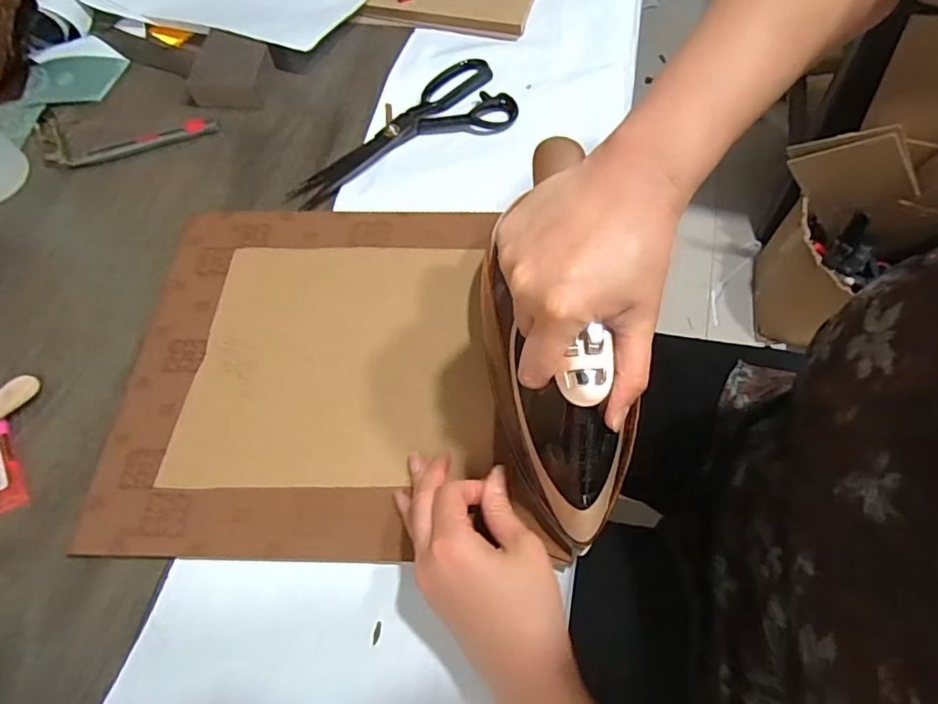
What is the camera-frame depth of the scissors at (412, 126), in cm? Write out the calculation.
Edges: (289, 196), (517, 103)
True size across the line of sight ≈ 24.1 cm
Size in the image = sqrt((517 - 289)^2 + (196 - 103)^2) = 246 px
Focal length ≈ 560 px
Distance = focal length * true size / size in the image = 560 * 24.1 / 246 = 54.9 cm
